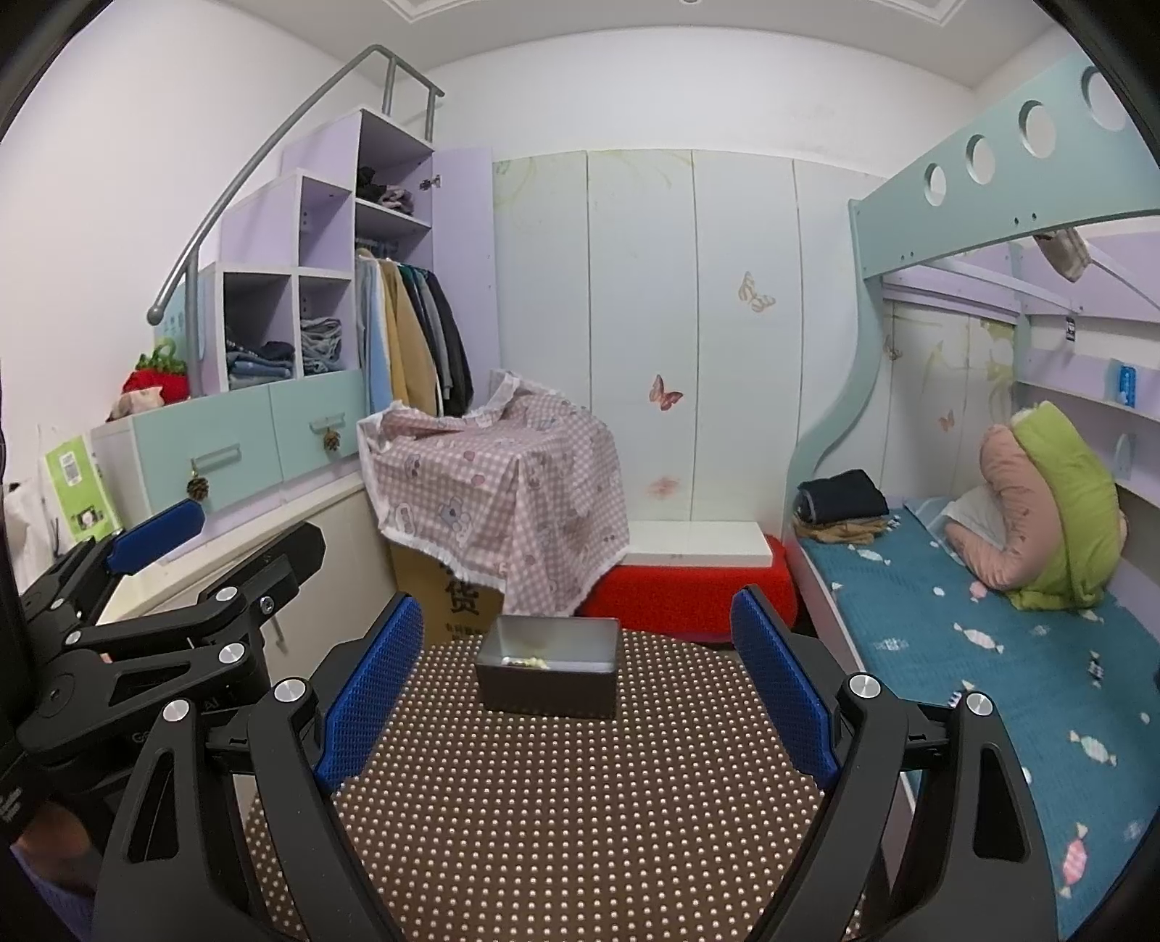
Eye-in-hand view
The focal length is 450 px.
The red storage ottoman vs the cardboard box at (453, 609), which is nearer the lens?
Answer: cardboard box
